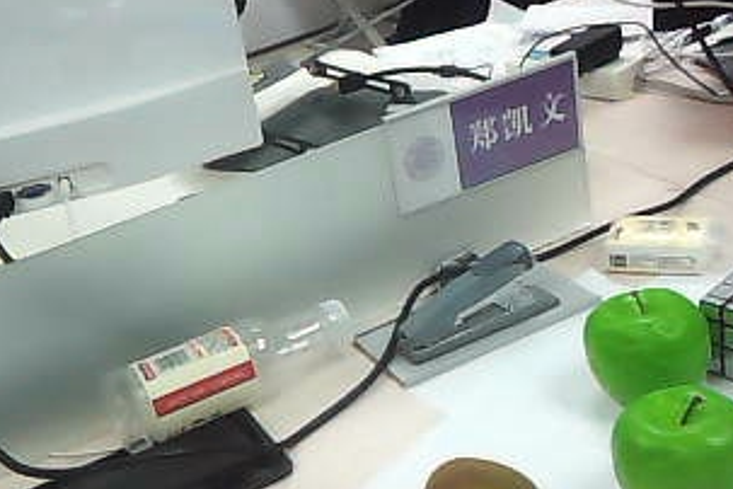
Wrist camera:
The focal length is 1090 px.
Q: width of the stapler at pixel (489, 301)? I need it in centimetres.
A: approx. 5cm
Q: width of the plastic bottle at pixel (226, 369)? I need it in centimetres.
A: approx. 6cm
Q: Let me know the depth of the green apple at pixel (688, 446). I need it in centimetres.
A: approx. 61cm
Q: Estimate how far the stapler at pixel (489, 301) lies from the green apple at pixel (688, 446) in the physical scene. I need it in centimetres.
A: approx. 27cm
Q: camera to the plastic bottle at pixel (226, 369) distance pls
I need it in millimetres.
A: approx. 824mm
